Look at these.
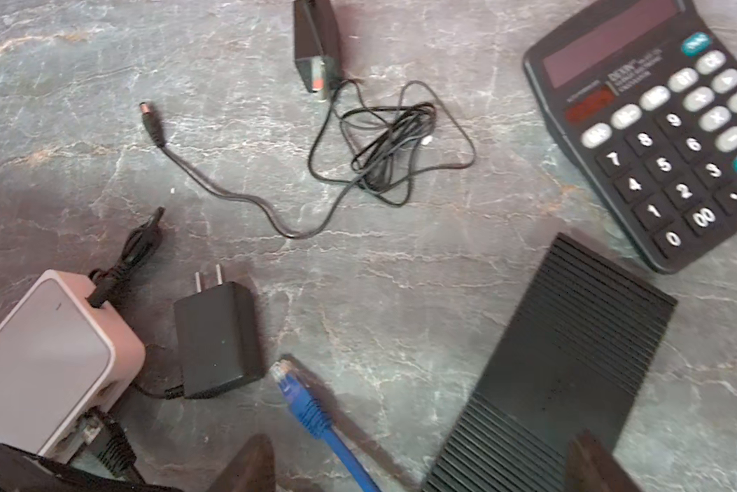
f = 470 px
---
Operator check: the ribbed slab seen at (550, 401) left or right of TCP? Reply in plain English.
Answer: The ribbed slab seen at (550, 401) is positioned to the gripper's right.
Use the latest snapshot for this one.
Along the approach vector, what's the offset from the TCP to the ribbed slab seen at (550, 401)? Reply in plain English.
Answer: Projected onto the approach axis, the distance from the fingertips to the ribbed slab seen at (550, 401) comes to 9.4 centimeters.
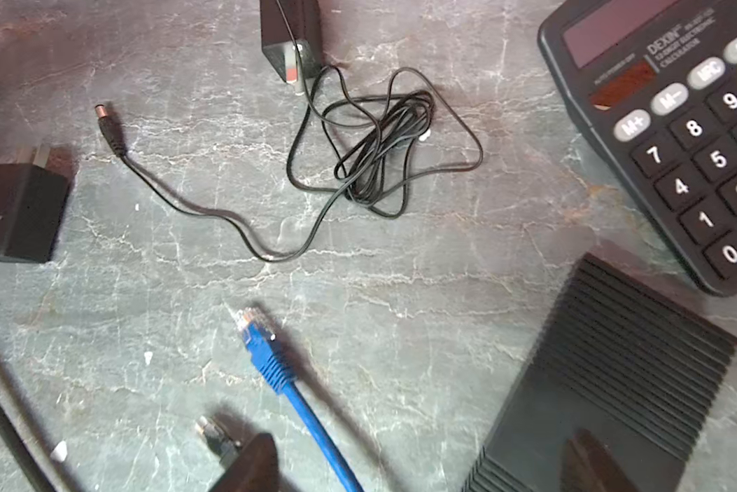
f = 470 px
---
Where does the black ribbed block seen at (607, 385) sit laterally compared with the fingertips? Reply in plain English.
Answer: Relative to the jaws, the side-to-side position of the black ribbed block seen at (607, 385) is 8.0 centimeters to the right.
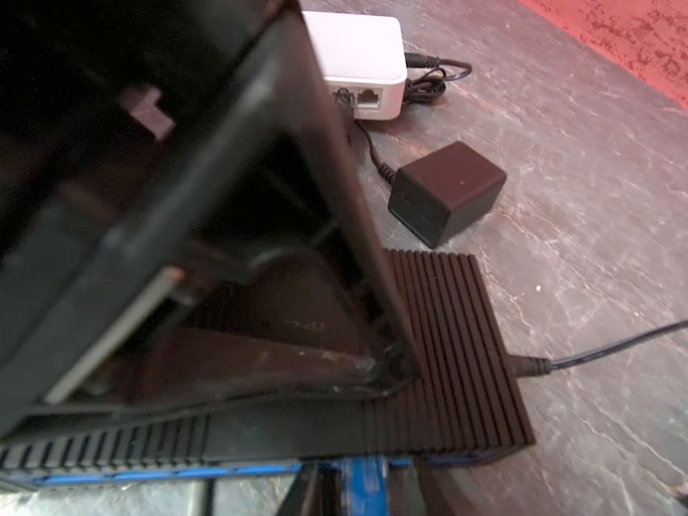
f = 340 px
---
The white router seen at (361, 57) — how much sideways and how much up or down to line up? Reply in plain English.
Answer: The in-plane displacement between the gripper axis and the white router seen at (361, 57) amounts to 0.5 centimeters to the right and 10.8 centimeters up.
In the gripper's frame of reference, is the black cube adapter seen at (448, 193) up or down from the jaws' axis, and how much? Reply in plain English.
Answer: Measured in the wrist cam image, the black cube adapter seen at (448, 193)'s vertical distance from the end effector's aim line is 5.1 centimeters up.
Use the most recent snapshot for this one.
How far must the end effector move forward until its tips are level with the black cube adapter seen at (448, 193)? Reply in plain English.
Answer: The black cube adapter seen at (448, 193) lies ahead of the gripper tips, along the gripper axis, by 9.6 centimeters.
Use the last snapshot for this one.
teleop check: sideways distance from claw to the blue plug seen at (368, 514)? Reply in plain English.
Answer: The left/right gap between the gripper fingers and the blue plug seen at (368, 514) measures 0.4 centimeters to the right.
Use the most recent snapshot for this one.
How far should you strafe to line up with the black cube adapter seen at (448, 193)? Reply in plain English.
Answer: The lateral move that lines the hand up with the black cube adapter seen at (448, 193) is 4.4 centimeters to the right.
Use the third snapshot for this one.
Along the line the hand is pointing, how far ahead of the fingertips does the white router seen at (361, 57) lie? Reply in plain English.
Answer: Only counting the approach direction, the white router seen at (361, 57) is forward of the fingertip plane by 17.4 centimeters.
